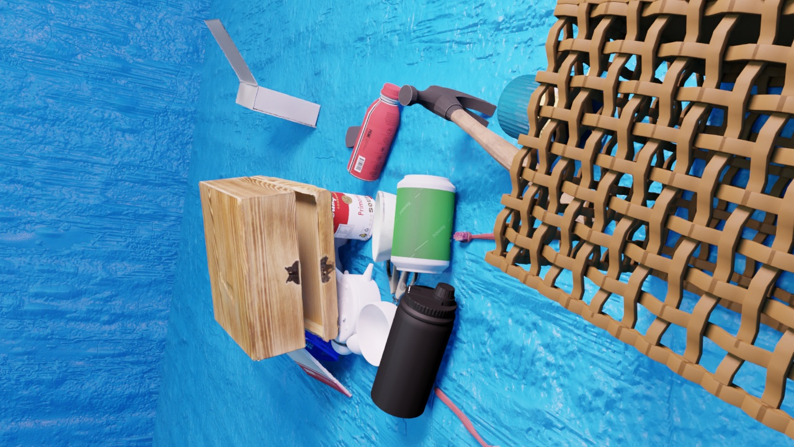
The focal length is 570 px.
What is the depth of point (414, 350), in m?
0.79
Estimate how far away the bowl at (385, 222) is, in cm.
93.2
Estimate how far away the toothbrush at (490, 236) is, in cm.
75.1
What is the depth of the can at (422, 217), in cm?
84.8
